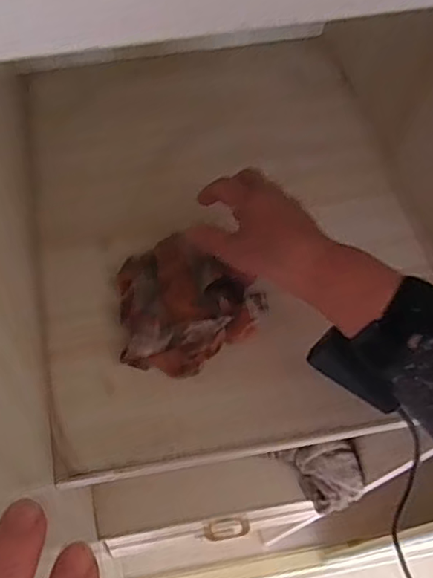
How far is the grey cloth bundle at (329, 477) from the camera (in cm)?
81.4
